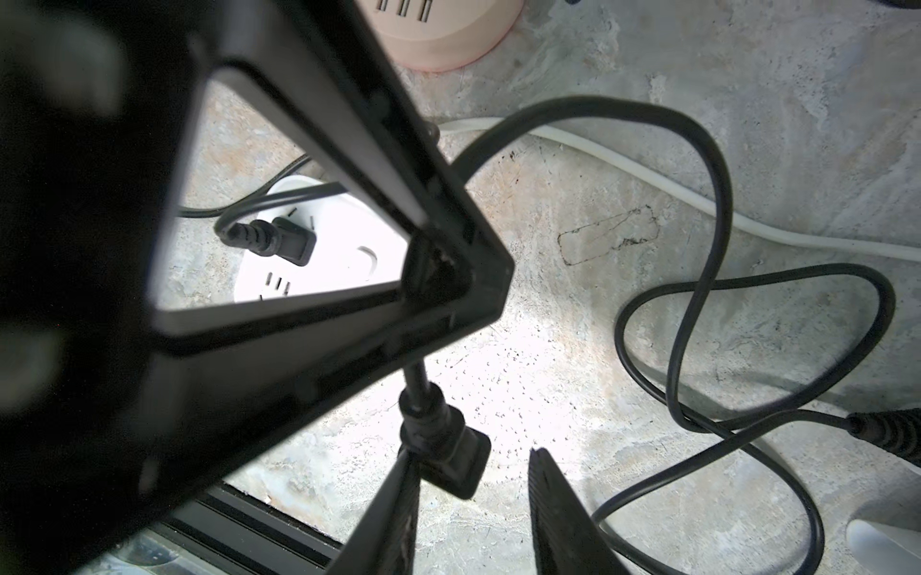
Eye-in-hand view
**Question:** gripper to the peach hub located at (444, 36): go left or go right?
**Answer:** For the peach hub located at (444, 36), it's left.

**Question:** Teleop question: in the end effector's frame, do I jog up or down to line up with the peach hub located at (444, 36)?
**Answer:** Move up.

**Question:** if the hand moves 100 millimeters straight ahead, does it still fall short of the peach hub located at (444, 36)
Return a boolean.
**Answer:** true

